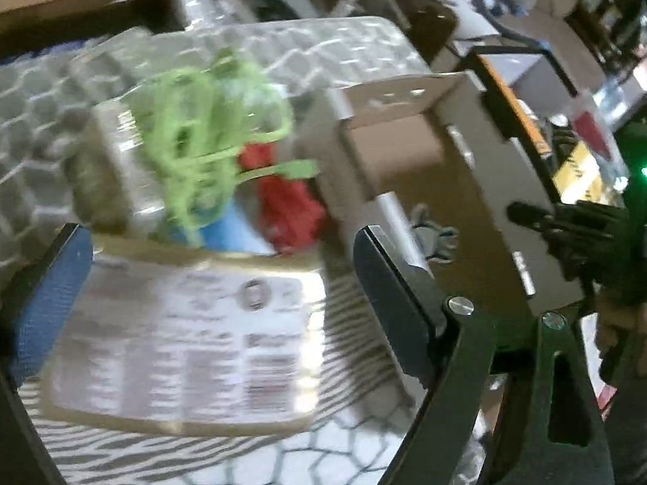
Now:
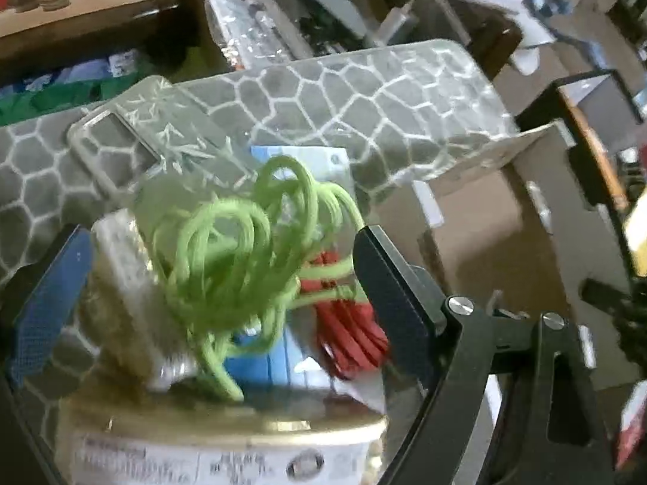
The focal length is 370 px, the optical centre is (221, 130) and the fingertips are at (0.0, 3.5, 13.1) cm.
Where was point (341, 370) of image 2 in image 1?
[285, 244]
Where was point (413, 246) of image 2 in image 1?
[332, 138]
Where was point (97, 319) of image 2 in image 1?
[88, 190]
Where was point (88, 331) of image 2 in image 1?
[79, 205]
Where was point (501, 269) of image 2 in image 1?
[425, 189]
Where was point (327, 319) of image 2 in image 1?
[270, 196]
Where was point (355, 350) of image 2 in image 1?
[295, 224]
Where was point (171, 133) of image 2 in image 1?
[147, 66]
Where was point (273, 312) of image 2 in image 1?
[223, 174]
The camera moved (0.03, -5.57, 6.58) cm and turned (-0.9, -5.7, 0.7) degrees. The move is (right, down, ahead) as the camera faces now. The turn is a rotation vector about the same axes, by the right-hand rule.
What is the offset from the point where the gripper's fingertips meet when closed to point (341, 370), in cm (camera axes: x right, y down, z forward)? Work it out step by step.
Match in image 1: (285, 244)
Lens distortion: too large to triangulate
Depth by eye ≈ 15.5 cm
Right of the camera ≈ 6.2 cm
Down from the camera ≈ 12.4 cm
Offset = (right, down, depth) − fingertips = (6.2, 12.4, 15.5) − (0.0, 3.5, 13.1) = (6.2, 8.9, 2.4) cm
Between the fingers? no
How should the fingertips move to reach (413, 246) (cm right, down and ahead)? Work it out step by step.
Match in image 1: (332, 138)
Lens distortion: too large to triangulate
Depth by eye ≈ 15.5 cm
Right of the camera ≈ 9.3 cm
Down from the camera ≈ 5.6 cm
Offset = (right, down, depth) − fingertips = (9.3, 5.6, 15.5) − (0.0, 3.5, 13.1) = (9.3, 2.1, 2.4) cm
Between the fingers? no
